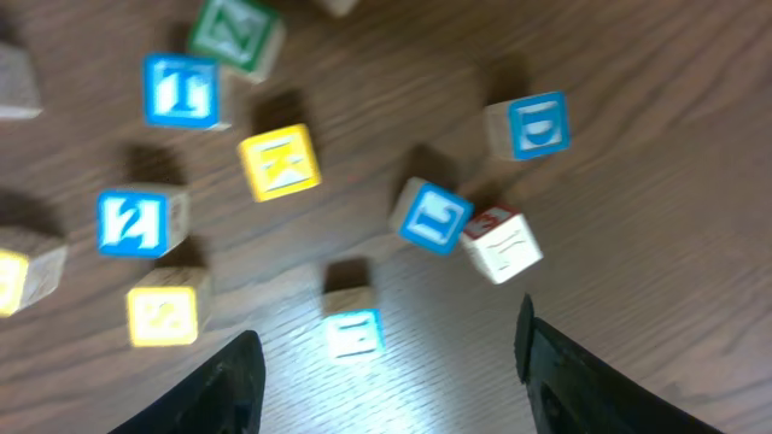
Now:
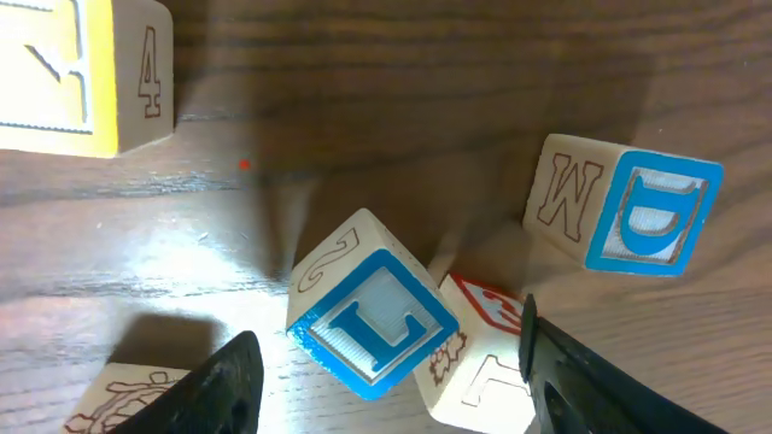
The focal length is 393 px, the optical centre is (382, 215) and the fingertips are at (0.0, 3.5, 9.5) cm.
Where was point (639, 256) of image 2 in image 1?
[542, 145]
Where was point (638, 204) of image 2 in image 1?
[528, 123]
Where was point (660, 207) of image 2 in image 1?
[540, 120]
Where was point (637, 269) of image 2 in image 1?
[544, 151]
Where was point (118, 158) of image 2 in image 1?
[318, 185]
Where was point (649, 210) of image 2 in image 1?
[535, 123]
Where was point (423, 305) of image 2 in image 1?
[452, 201]
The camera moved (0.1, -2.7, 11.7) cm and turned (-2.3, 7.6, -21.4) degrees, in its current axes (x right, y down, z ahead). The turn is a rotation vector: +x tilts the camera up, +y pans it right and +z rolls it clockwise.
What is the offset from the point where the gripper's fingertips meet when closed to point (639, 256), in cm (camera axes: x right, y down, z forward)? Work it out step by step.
Same point in image 1: (542, 145)
Lens distortion: small
Corrected for the turn = (542, 145) rotated by (2.3, -7.6, 21.4) degrees = (502, 184)
Parallax in x = 502 - 639 = -137 px
Pixels from centre = 502 - 382 = 120 px
Depth = (focal length * move right - pixels from centre * move ahead) / parallax = (393 * 0.1 - 120 * 11.7) / (-137) = (39.3 - 1404) / (-137) = -1364.7 / (-137) = 10.0 cm
Right of the camera = (x - centre x) * depth / focal length = (639 - 382) * 10.0 / 393 = 6.5 cm
Down from the camera = (y - centre y) * depth / focal length = (256 - 215) * 10.0 / 393 = 1.0 cm
From the fingertips = (right, down, depth) - fingertips = (6.5, 1.0, 10.0) - (0.0, 3.5, 9.5) = (6.5, -2.5, 0.5) cm
Between the fingers? no
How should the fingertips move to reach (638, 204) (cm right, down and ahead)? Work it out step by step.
Same point in image 1: (528, 123)
Lens distortion: small
Corrected for the turn = (528, 123) rotated by (2.3, -7.6, 21.4) degrees = (498, 159)
Parallax in x = 498 - 638 = -140 px
Pixels from centre = 498 - 382 = 116 px
Depth = (focal length * move right - pixels from centre * move ahead) / parallax = (393 * 0.1 - 116 * 11.7) / (-140) = (39.3 - 1357.2) / (-140) = -1317.9 / (-140) = 9.4 cm
Right of the camera = (x - centre x) * depth / focal length = (638 - 382) * 9.4 / 393 = 6.1 cm
Down from the camera = (y - centre y) * depth / focal length = (204 - 215) * 9.4 / 393 = -0.3 cm
From the fingertips = (right, down, depth) - fingertips = (6.1, -0.3, 9.4) - (0.0, 3.5, 9.5) = (6.1, -3.8, -0.1) cm
Between the fingers? no
